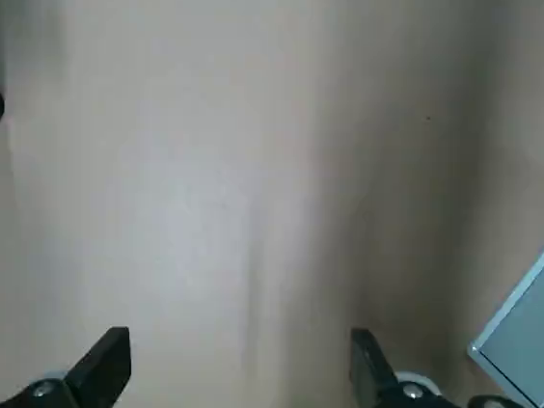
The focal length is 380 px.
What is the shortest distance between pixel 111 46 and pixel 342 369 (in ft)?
2.221

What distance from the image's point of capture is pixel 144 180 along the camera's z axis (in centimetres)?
61.8

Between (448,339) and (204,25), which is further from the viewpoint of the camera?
(448,339)

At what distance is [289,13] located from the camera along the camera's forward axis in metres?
0.580

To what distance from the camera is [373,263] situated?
0.645 metres

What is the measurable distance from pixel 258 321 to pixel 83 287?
315 mm

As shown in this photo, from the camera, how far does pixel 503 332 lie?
634 mm

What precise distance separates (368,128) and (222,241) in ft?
1.000

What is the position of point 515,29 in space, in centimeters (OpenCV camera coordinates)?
(37.4, -26.8, 58.8)

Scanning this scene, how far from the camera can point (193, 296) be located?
2.139 feet

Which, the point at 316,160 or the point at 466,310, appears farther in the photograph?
the point at 466,310

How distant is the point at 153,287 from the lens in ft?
2.127

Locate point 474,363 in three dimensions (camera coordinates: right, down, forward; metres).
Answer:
(0.368, 0.290, 0.679)

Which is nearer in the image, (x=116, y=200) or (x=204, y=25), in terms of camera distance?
(x=204, y=25)

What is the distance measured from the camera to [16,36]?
57.9cm

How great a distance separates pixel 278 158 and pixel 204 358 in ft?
1.260

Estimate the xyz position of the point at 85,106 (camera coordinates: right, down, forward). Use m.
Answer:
(-0.302, -0.158, 0.598)

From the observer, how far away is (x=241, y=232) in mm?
634

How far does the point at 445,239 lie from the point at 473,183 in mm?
103

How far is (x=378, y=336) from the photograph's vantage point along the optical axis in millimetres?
668

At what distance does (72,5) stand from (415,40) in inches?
20.97
